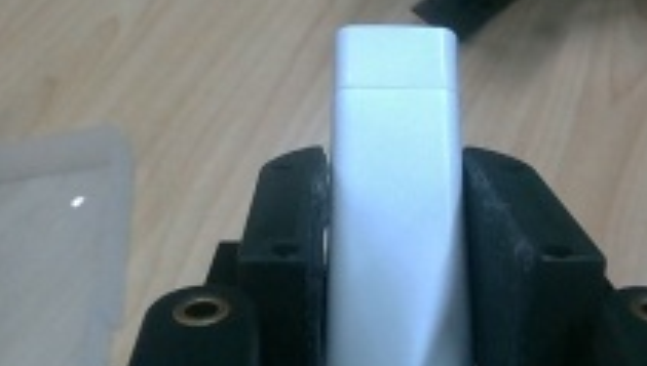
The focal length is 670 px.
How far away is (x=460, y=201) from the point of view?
9.9 centimetres

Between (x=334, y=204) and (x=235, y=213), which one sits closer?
(x=334, y=204)

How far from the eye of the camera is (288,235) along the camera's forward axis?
0.08 meters

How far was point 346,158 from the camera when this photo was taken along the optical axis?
10.3cm

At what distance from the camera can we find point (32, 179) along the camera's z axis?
260 millimetres

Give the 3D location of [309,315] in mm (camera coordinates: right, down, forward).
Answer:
(-2, 16, 78)

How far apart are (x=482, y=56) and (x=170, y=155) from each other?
129 mm

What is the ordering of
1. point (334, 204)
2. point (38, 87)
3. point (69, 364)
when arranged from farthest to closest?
point (38, 87)
point (69, 364)
point (334, 204)

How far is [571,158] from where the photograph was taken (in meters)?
0.23

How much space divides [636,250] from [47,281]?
19.7 cm

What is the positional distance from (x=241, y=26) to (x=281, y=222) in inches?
8.99

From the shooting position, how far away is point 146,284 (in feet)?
0.74

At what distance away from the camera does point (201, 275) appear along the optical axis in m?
0.23

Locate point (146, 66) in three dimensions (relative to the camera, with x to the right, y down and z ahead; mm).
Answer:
(-77, -51, 290)

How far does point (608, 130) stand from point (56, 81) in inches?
8.95

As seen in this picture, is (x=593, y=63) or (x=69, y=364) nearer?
(x=69, y=364)

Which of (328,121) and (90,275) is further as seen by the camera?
(328,121)

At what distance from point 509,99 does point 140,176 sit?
14.3cm

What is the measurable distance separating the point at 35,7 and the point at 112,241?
155 millimetres

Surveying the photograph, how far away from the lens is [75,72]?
0.29 metres

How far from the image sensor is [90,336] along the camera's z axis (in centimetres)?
21.7

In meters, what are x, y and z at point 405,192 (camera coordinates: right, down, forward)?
(0.012, 0.001, 0.099)

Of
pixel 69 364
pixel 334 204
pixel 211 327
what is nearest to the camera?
pixel 211 327
